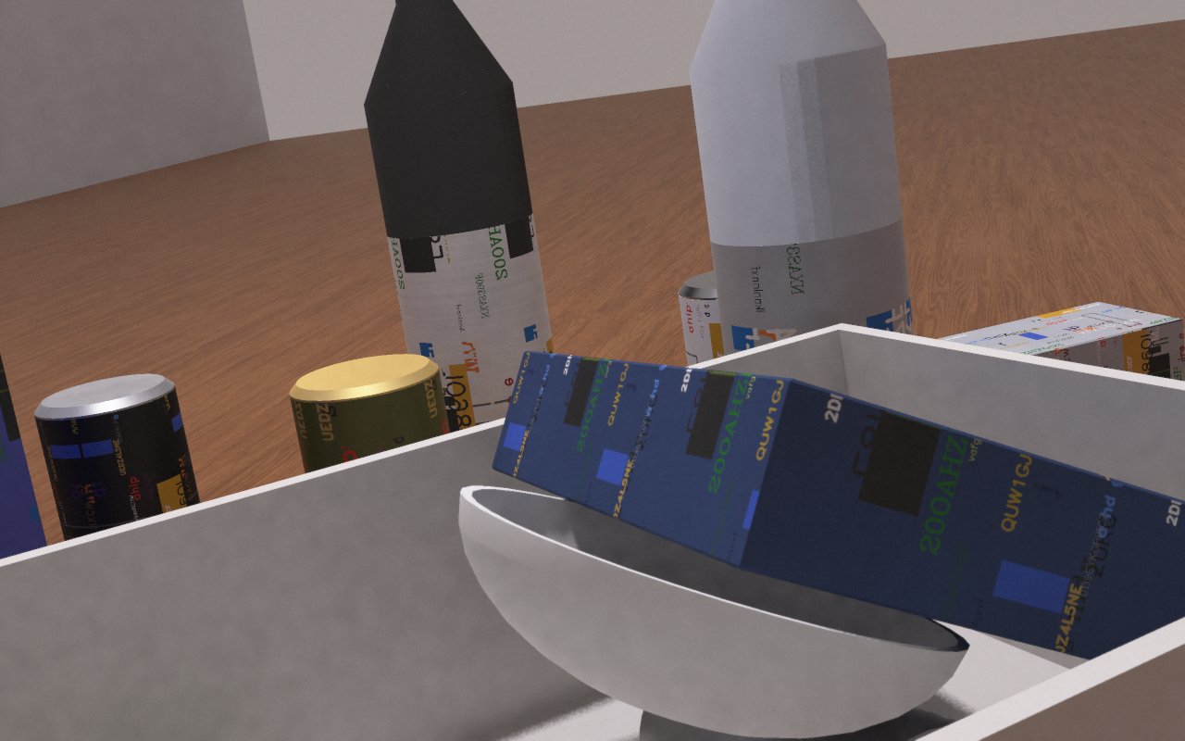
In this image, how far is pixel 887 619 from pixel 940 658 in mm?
75

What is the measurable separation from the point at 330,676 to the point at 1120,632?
0.934 feet

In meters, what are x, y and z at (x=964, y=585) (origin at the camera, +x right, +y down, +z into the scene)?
(0.086, 0.050, 0.337)

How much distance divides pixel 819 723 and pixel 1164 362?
1.634ft

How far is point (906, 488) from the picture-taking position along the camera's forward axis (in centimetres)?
33.1

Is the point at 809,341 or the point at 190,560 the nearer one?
the point at 190,560

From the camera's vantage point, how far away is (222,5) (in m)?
5.231

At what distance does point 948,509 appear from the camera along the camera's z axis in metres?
0.334

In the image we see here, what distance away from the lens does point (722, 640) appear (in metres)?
0.317

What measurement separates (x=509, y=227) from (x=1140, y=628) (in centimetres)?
53.9

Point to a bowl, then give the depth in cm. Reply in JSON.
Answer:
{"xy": [692, 631], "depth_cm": 31.7}

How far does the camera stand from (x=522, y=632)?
1.169 feet

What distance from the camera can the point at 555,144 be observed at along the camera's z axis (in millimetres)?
3361

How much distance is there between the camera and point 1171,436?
473 millimetres

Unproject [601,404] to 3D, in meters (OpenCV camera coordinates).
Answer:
(0.003, 0.010, 0.426)

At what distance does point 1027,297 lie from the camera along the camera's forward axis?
115.5 centimetres

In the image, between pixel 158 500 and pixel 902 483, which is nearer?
pixel 902 483

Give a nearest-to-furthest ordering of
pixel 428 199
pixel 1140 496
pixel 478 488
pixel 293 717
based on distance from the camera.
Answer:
pixel 1140 496 < pixel 478 488 < pixel 293 717 < pixel 428 199
